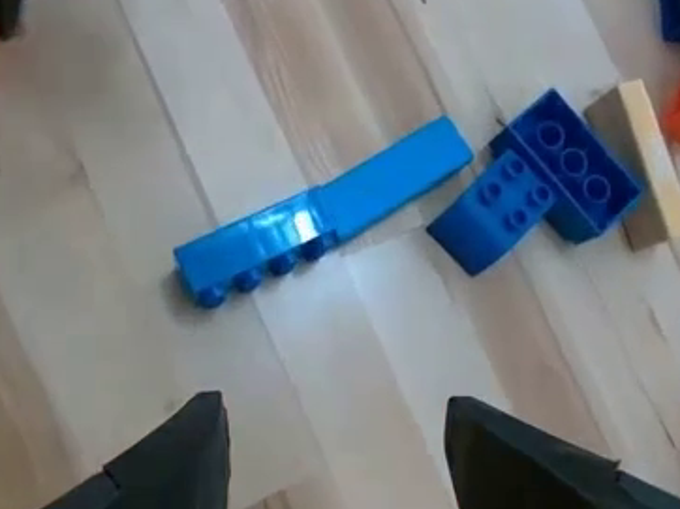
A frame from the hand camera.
lateral and vertical TCP move to the small yellow brick at (x=620, y=115) (centimetres; count left and down as positive) = (-14.4, -4.3)
the blue block at (x=549, y=136) offset from gripper (L/R) (centimetres; use signs: + is left) = -11.0
